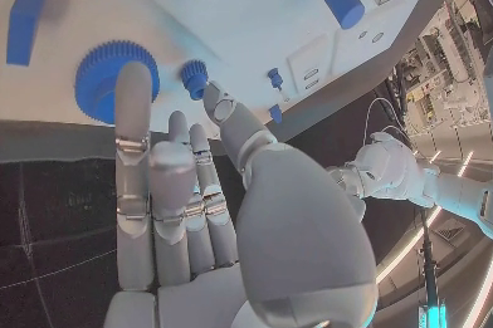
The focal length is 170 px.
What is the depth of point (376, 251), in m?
1.052
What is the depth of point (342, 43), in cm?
18.0
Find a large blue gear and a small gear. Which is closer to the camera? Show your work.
Large blue gear: pixel (99, 79), depth ≈ 7.5 cm
Small gear: pixel (193, 74), depth ≈ 12.4 cm
Compare the depths: 7.5 < 12.4
Answer: large blue gear
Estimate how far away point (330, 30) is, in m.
0.156
